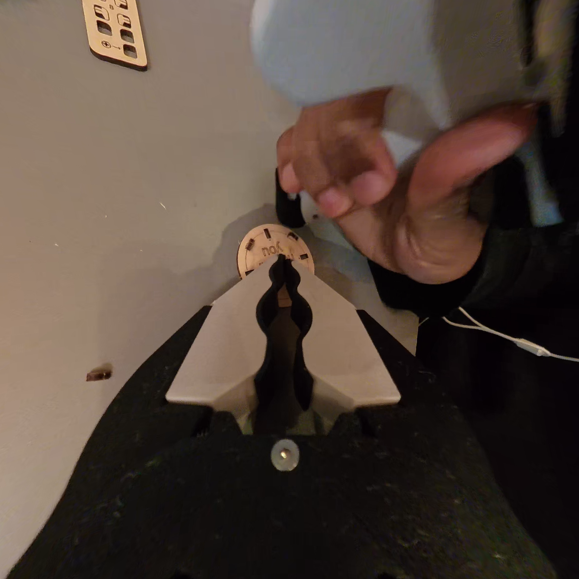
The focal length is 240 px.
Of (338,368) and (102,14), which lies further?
(102,14)

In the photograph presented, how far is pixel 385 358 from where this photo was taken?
0.076 m

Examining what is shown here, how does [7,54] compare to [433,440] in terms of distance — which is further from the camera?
[7,54]

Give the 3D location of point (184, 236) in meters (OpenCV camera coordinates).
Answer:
(-0.056, -0.028, 0.128)

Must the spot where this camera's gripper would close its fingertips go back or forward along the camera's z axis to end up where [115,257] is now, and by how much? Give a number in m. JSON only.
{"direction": "back", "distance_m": 0.042}

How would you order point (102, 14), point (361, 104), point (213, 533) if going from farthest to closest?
1. point (102, 14)
2. point (361, 104)
3. point (213, 533)

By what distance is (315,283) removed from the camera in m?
0.113

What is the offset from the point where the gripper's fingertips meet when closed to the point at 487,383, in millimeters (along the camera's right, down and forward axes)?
(140, 80, 19)

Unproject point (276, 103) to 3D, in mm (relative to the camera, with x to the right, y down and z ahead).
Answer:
(-10, -139, 181)

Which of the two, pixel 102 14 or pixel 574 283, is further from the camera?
pixel 574 283

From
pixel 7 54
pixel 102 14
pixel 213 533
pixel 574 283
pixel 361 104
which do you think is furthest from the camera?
pixel 574 283

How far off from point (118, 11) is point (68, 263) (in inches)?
5.58

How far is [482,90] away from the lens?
0.174 feet

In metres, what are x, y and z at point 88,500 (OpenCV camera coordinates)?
(-0.039, 0.041, 0.047)

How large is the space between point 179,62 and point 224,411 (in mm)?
195

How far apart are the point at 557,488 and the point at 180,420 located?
0.659ft

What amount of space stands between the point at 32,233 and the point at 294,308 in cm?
11.2

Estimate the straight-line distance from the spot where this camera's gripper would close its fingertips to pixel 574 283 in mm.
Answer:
198

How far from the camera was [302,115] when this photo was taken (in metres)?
0.092

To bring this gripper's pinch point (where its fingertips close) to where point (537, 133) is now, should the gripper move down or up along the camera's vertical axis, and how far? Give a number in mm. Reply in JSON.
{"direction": "up", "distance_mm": 21}

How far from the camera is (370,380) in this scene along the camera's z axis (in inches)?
2.75

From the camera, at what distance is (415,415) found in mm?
61

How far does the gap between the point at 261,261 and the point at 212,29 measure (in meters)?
0.164

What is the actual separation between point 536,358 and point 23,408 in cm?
27.5

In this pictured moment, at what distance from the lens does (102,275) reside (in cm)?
10.7

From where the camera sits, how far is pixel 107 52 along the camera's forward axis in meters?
0.123

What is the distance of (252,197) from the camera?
154 millimetres
